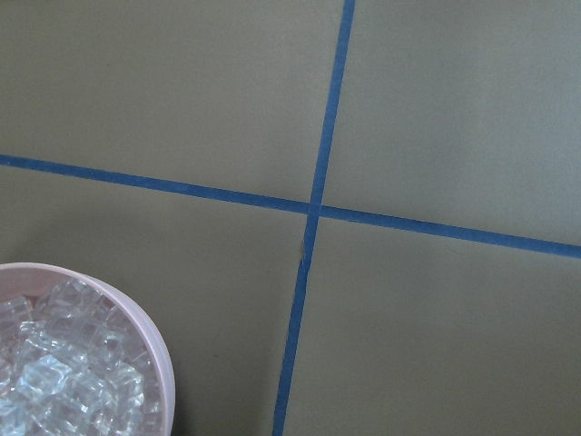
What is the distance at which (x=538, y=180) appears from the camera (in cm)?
35.9

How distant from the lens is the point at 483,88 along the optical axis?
369 mm

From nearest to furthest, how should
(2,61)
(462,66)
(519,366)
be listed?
(519,366) → (462,66) → (2,61)

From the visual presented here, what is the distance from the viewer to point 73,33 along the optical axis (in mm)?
401

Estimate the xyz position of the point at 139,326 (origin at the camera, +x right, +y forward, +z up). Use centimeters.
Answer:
(-9.9, 27.4, -7.2)

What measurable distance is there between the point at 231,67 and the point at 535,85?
0.885 ft

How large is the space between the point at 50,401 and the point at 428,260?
1.038 ft

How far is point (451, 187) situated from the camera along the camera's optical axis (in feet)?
1.19

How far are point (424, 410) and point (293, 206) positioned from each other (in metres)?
0.20

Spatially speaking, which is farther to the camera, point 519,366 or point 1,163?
point 1,163

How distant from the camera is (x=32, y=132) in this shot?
395 millimetres

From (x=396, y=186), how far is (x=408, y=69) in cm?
10.6

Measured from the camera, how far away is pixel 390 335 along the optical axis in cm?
35.6

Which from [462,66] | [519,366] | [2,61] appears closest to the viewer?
[519,366]

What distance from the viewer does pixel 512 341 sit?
0.35m

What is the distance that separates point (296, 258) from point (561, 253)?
224 millimetres

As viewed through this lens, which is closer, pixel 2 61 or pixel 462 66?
pixel 462 66

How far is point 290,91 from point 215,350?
0.24 meters

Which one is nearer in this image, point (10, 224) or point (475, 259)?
point (475, 259)

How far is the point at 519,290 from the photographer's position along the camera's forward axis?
35.2 centimetres

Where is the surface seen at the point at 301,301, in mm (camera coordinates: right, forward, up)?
(9, 364, -73)

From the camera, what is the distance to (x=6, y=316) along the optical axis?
1.087 feet

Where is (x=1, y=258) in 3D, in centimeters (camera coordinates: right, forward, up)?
(-26.7, 38.5, -3.8)
